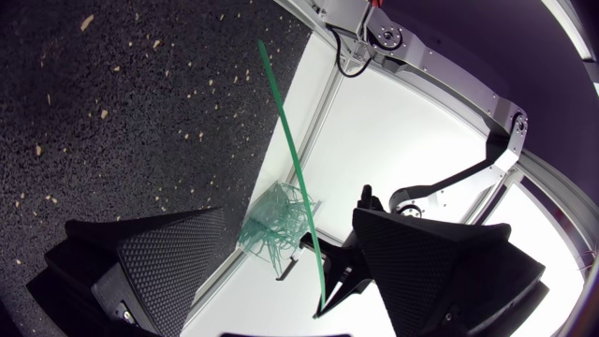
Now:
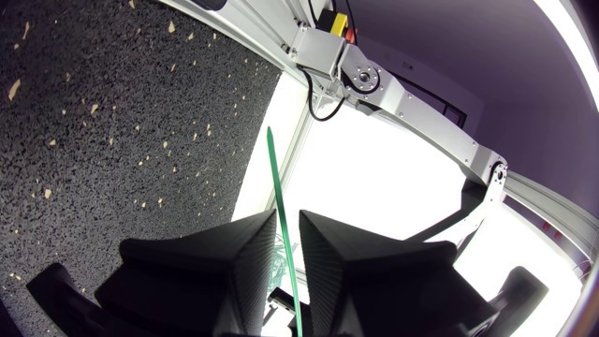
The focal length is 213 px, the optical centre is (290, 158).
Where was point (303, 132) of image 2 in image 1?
[331, 93]
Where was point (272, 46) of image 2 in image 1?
[305, 6]
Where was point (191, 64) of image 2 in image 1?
[236, 16]
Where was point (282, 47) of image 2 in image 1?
[313, 7]
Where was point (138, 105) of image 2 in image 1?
[192, 45]
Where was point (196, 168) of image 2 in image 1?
[234, 108]
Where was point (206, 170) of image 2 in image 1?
[242, 113]
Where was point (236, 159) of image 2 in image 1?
[269, 108]
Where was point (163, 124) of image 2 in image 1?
[210, 64]
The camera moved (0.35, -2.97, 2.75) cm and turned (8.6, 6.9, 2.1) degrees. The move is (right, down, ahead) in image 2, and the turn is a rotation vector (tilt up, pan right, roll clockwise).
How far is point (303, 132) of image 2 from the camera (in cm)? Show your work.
Same point in image 1: (331, 93)
Lens distortion: small
Corrected for the turn = (331, 93) rotated by (-8.6, -6.9, -2.1) degrees = (302, 126)
Disparity in y = 126 - 132 = -6 px, too small to triangulate
Depth ~ 68.7 cm
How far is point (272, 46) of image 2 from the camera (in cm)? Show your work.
Same point in image 1: (305, 6)
Lens distortion: too large to triangulate
Depth ~ 19.7 cm
